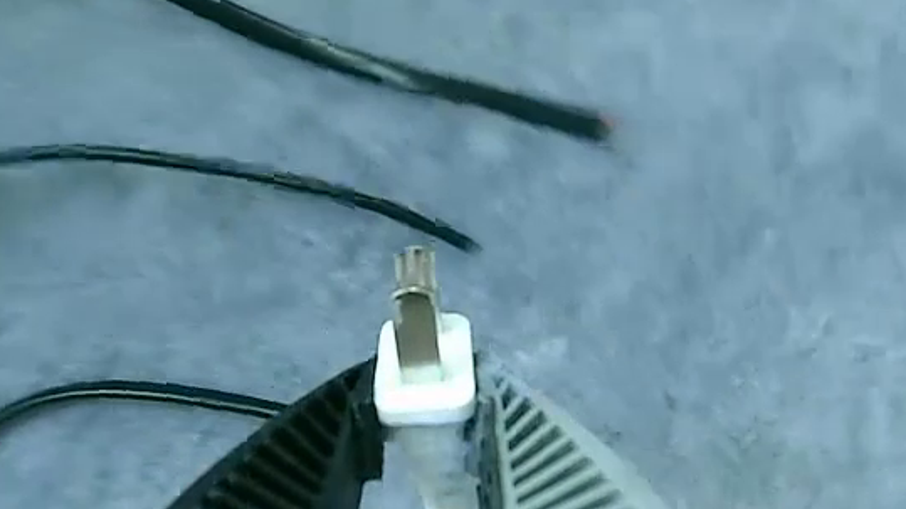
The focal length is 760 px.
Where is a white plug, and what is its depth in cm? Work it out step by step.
Pixel: (426, 373)
Endpoints: (375, 399), (474, 397)
Apparent size = √((474 - 375)² + (399 - 397)²) = 99 px
Actual size ≈ 1.5 cm
Distance = focal length · actual size / apparent size = 760 · 1.5 / 99 = 11.5 cm
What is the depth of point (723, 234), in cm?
16.3
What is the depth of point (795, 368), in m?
0.169
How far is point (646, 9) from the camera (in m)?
0.155
